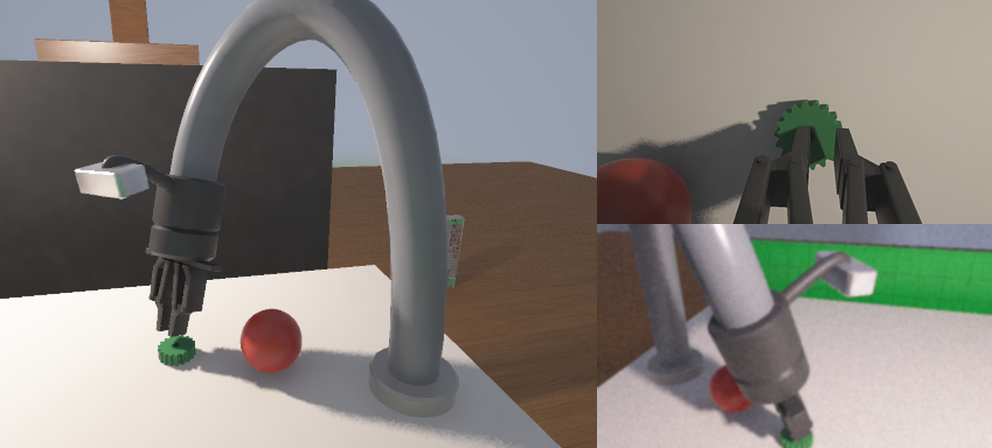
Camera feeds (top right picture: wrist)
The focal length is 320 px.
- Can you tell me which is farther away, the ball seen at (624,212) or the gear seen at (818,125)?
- The gear.
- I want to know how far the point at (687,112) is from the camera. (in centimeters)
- 20.8 cm.
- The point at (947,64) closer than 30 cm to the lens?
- Yes.
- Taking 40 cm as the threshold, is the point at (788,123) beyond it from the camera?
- No.
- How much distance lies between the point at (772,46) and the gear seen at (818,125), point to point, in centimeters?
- 5.7 cm.
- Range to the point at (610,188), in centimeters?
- 16.2 cm.
